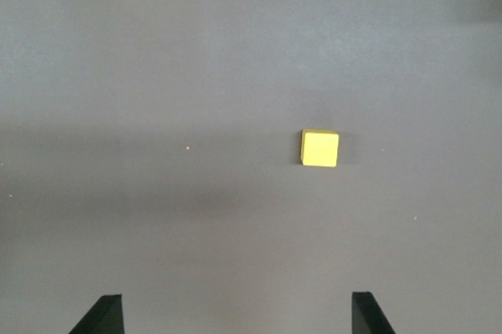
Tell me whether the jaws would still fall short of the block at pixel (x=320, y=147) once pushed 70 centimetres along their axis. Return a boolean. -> false
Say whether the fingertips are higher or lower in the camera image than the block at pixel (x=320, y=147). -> lower
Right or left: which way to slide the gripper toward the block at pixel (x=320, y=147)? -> right
